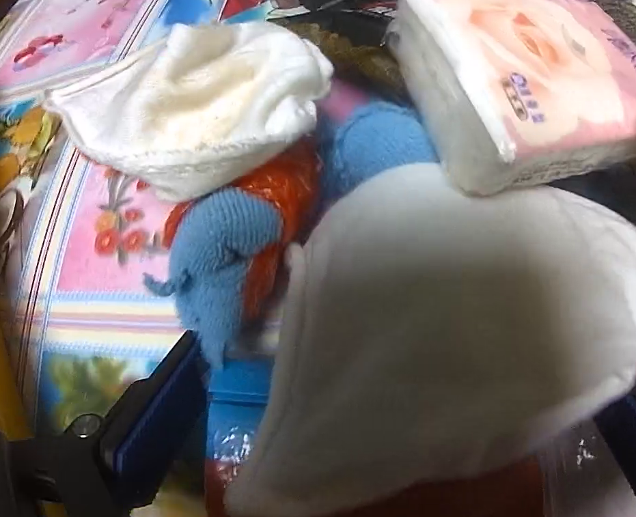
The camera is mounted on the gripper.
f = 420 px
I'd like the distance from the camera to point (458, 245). About 3.4 inches
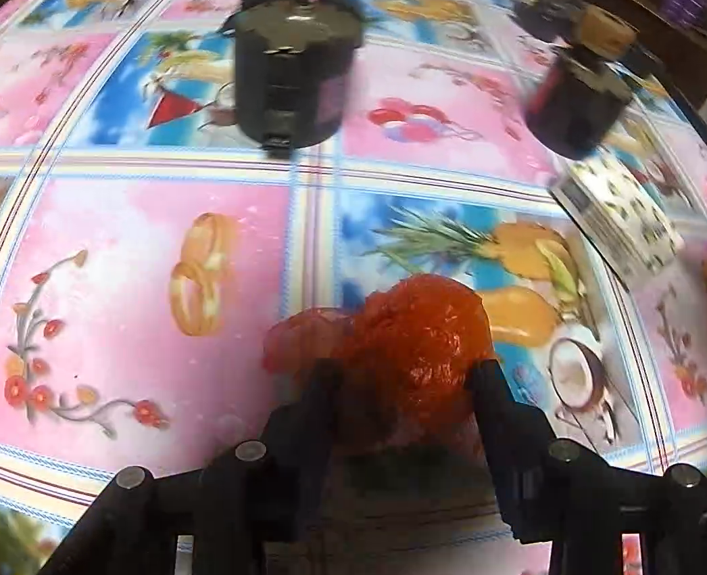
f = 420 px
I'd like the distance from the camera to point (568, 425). About 5.7 inches
